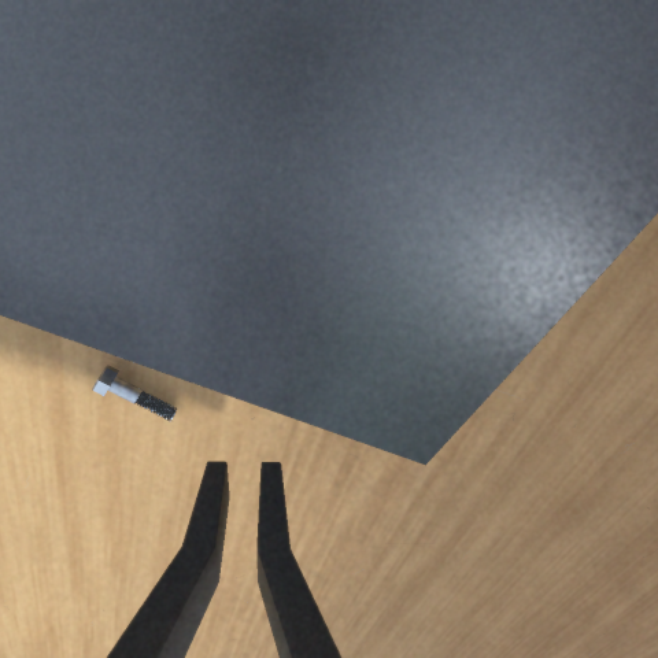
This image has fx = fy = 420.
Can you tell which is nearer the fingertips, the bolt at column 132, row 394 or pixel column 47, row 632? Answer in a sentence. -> Between the bolt at column 132, row 394 and pixel column 47, row 632, the closer to the fingers is the bolt at column 132, row 394.
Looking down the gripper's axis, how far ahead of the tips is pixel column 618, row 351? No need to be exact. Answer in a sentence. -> The along-axis distance from the fingertips to pixel column 618, row 351 works out to 0.02 meters.
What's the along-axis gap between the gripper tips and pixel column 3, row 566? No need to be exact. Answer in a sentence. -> Projected onto the approach axis, the distance from the fingertips to pixel column 3, row 566 comes to 0.03 meters.
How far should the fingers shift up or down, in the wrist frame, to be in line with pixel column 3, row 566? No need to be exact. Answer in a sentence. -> In the tool frame, the up-or-down offset from the tool line to pixel column 3, row 566 is 0.09 meters down.
